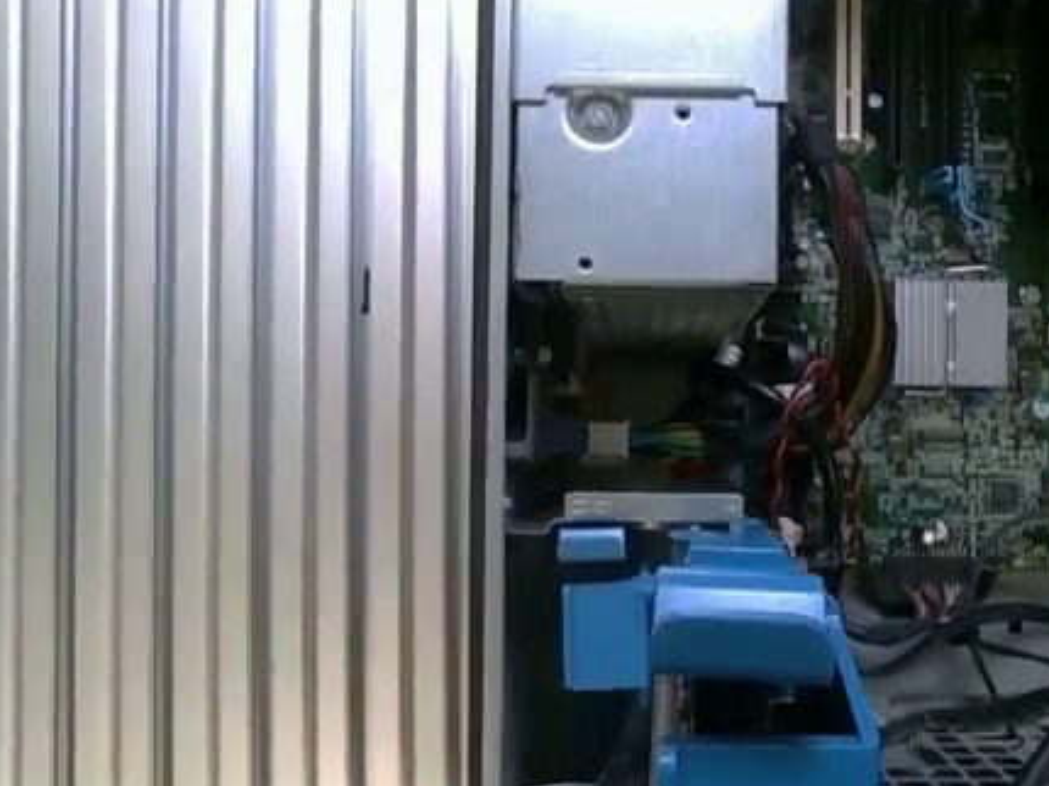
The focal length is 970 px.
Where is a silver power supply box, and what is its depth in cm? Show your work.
Pixel: (647, 84)
Endpoints: (513, 97), (784, 97)
Apparent span = 784 - 513 = 271 px
Actual span: about 6.5 cm
Depth = focal length * actual span / apparent span = 970 * 6.5 / 271 = 23.3 cm
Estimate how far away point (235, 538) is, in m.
0.395
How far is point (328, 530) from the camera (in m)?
0.398
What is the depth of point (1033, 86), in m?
0.368
